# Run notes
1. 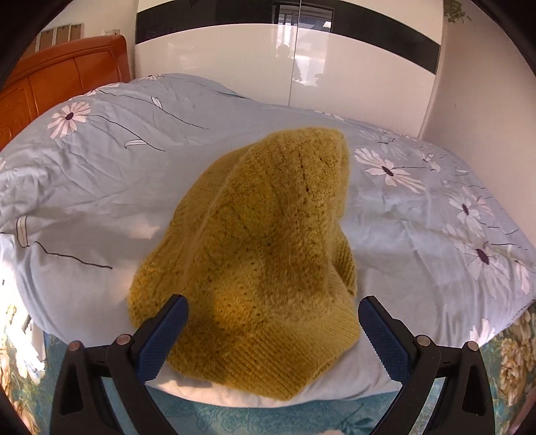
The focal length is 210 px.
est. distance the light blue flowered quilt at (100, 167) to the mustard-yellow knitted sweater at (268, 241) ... 45.7 cm
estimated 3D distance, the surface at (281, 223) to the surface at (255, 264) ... 3.4 cm
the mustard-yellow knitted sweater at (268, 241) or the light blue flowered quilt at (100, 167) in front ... the mustard-yellow knitted sweater
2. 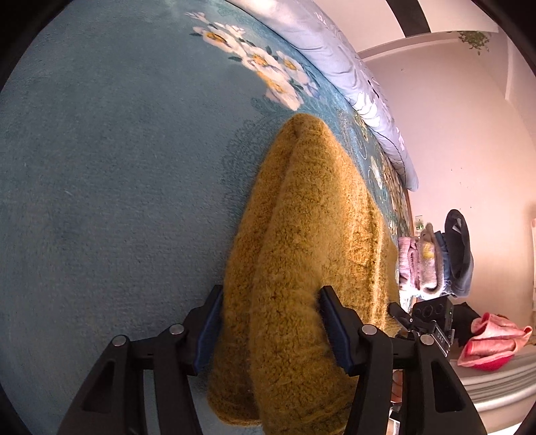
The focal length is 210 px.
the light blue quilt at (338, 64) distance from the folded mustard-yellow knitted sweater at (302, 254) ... 42.4 cm
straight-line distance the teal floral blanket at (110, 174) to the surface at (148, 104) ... 5.3 cm
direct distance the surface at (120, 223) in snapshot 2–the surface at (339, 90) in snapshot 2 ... 47.2 cm
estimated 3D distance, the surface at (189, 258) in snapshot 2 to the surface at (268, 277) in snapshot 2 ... 4.6 cm
